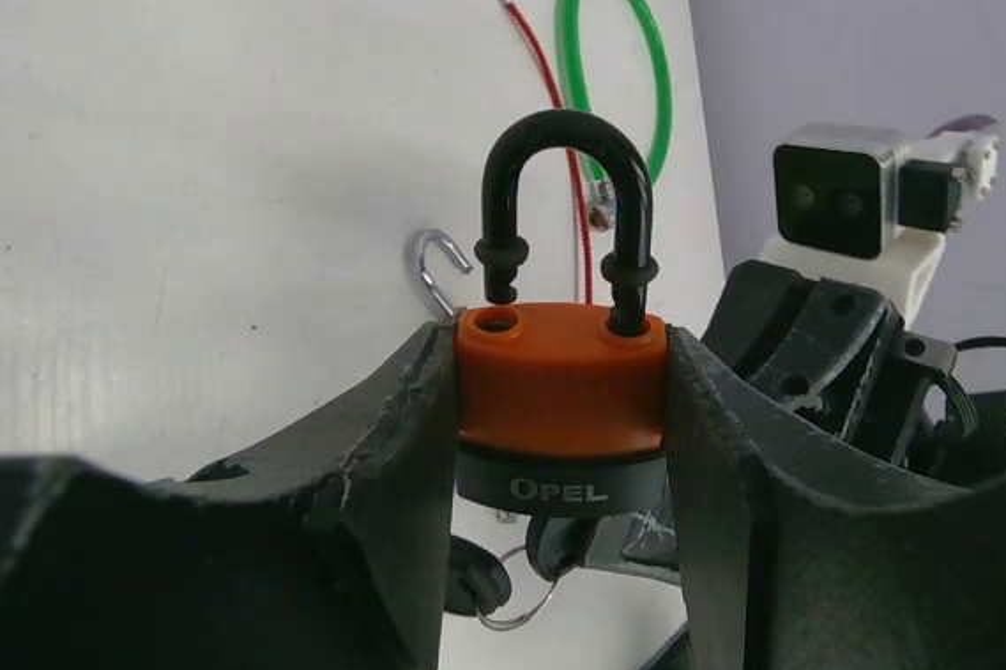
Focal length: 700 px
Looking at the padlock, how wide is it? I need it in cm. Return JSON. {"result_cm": 3.6}
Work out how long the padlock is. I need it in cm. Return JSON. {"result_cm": 7.6}
